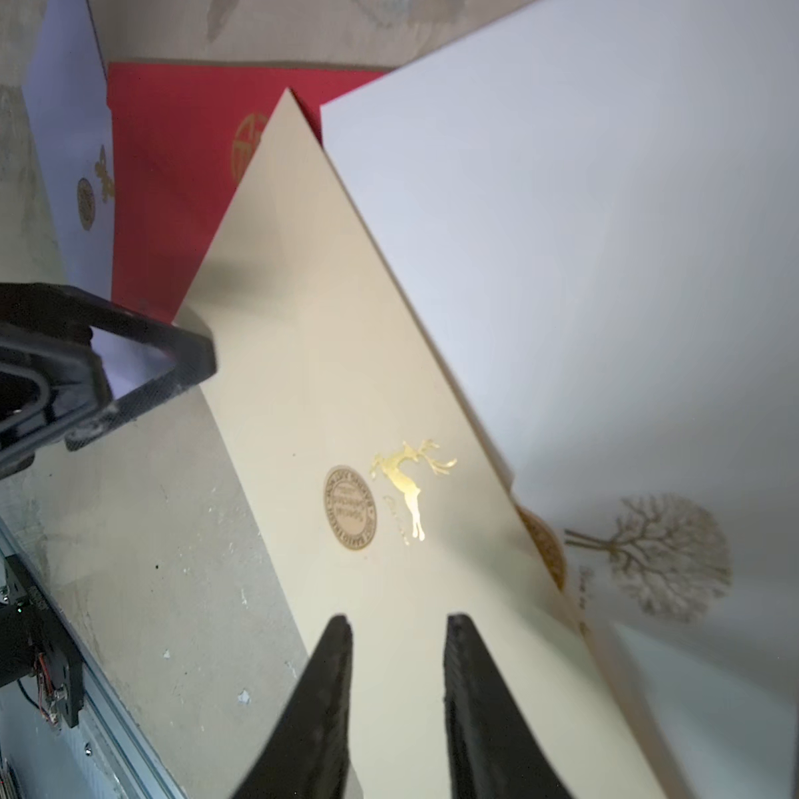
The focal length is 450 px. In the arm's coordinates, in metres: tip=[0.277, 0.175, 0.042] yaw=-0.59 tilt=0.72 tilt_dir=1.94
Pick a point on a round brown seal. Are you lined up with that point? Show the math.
Round brown seal: pixel (350, 507)
Where the gripper would land if lowered straight down: (468, 590)
Error right in the image ~ -0.042 m
Error up in the image ~ 0.013 m
Image right, in the arm's axes = (cos(yaw), sin(yaw)) = (cos(-0.59), sin(-0.59)) = (0.831, -0.556)
Image up, in the arm's axes = (-sin(yaw), cos(yaw)) = (0.556, 0.831)
Move = error right * image right + error up * image up = -0.042 * (0.831, -0.556) + 0.013 * (0.556, 0.831) = (-0.028, 0.034) m
Goal = tip + move = (0.277, 0.175) + (-0.028, 0.034) = (0.249, 0.209) m
Length of the move = sqrt((-0.028)**2 + 0.034**2) = 0.044 m
Lined up (within 0.02 m)? 0.044 >= 0.02, so no
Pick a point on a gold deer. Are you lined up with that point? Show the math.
Gold deer: pixel (408, 486)
Where the gripper would land if lowered straight down: (468, 590)
Error right in the image ~ -0.019 m
Error up in the image ~ 0.023 m
Image right, in the arm's axes = (cos(yaw), sin(yaw)) = (cos(-0.59), sin(-0.59)) = (0.831, -0.556)
Image up, in the arm's axes = (-sin(yaw), cos(yaw)) = (0.556, 0.831)
Move = error right * image right + error up * image up = -0.019 * (0.831, -0.556) + 0.023 * (0.556, 0.831) = (-0.003, 0.030) m
Goal = tip + move = (0.277, 0.175) + (-0.003, 0.030) = (0.274, 0.205) m
Length of the move = sqrt((-0.003)**2 + 0.030**2) = 0.030 m
Lined up (within 0.02 m)? 0.030 >= 0.02, so no
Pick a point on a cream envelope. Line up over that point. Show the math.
Cream envelope: pixel (318, 331)
Where the gripper would land if lowered straight down: (468, 590)
Error right in the image ~ -0.052 m
Error up in the image ~ 0.065 m
Image right, in the arm's axes = (cos(yaw), sin(yaw)) = (cos(-0.59), sin(-0.59)) = (0.831, -0.556)
Image up, in the arm's axes = (-sin(yaw), cos(yaw)) = (0.556, 0.831)
Move = error right * image right + error up * image up = -0.052 * (0.831, -0.556) + 0.065 * (0.556, 0.831) = (-0.007, 0.083) m
Goal = tip + move = (0.277, 0.175) + (-0.007, 0.083) = (0.270, 0.258) m
Length of the move = sqrt((-0.007)**2 + 0.083**2) = 0.083 m
Lined up to begin with (within 0.02 m)? 0.083 >= 0.02, so no
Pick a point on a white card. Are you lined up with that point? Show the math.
White card: pixel (594, 277)
Where the gripper would land if lowered straight down: (468, 590)
Error right in the image ~ 0.030 m
Error up in the image ~ 0.073 m
Image right, in the arm's axes = (cos(yaw), sin(yaw)) = (cos(-0.59), sin(-0.59)) = (0.831, -0.556)
Image up, in the arm's axes = (-sin(yaw), cos(yaw)) = (0.556, 0.831)
Move = error right * image right + error up * image up = 0.030 * (0.831, -0.556) + 0.073 * (0.556, 0.831) = (0.066, 0.044) m
Goal = tip + move = (0.277, 0.175) + (0.066, 0.044) = (0.343, 0.219) m
Length of the move = sqrt(0.066**2 + 0.044**2) = 0.079 m
Lined up (within 0.02 m)? 0.079 >= 0.02, so no
